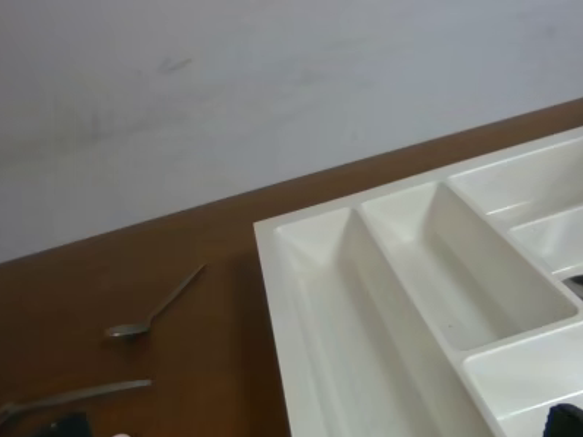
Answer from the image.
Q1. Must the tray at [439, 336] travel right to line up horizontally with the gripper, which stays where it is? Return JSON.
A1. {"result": false}

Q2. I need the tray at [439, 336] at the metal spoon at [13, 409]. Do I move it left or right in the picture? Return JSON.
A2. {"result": "left"}

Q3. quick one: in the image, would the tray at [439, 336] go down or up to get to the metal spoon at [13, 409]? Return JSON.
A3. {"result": "down"}

